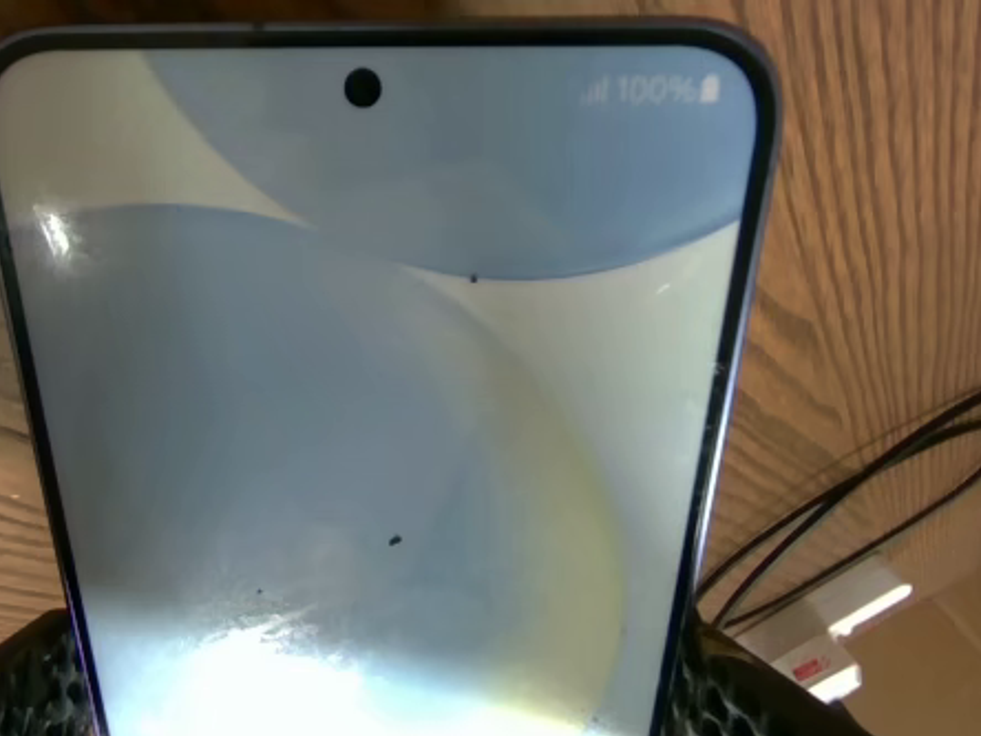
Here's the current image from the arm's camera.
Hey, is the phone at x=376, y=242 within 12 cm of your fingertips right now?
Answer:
yes
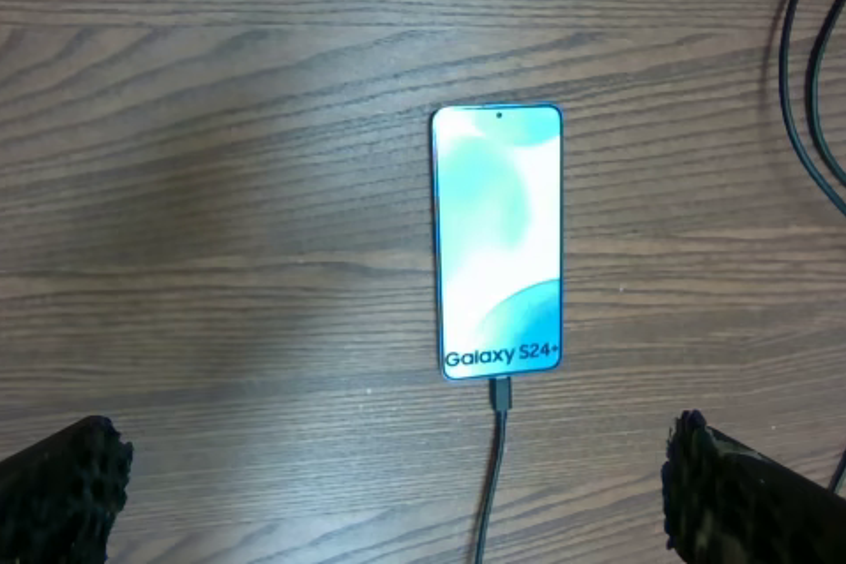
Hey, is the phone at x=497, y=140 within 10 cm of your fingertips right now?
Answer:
no
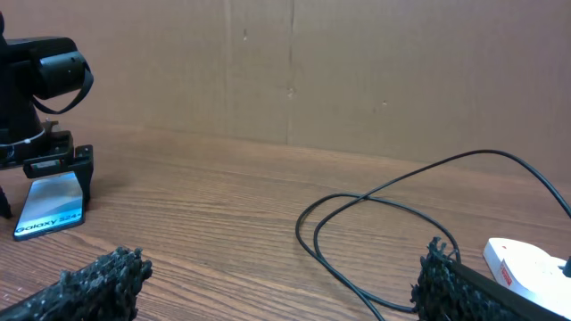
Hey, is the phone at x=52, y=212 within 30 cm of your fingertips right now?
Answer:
no
